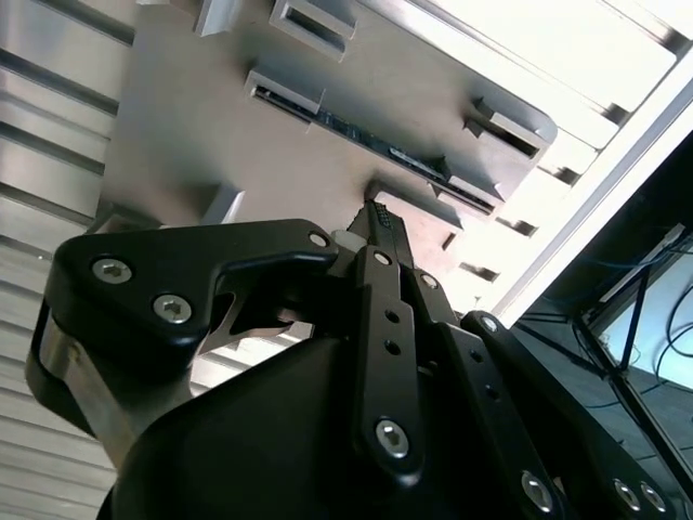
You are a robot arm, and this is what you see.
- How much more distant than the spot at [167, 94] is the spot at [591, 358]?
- 91.5 centimeters
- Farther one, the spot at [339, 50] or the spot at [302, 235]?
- the spot at [339, 50]
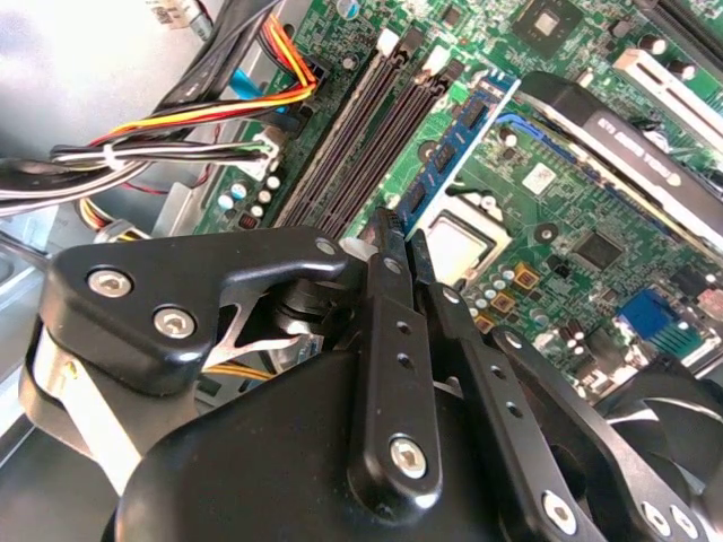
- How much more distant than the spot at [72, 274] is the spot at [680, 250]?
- 16.2 centimeters
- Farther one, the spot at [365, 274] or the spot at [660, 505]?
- the spot at [365, 274]
